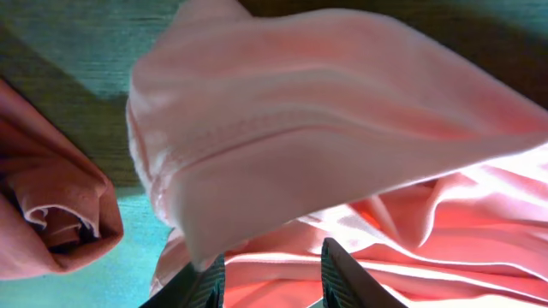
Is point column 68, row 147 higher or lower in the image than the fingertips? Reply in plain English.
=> In the image, point column 68, row 147 appears higher than the fingertips.
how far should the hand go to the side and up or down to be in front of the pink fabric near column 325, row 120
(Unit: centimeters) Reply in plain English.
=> Centering the claw on the pink fabric near column 325, row 120 means moving it 1.4 centimeters right and 4.9 centimeters up.
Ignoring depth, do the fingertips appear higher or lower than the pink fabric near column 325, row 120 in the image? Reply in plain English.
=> In the image, the fingertips appear lower than the pink fabric near column 325, row 120.
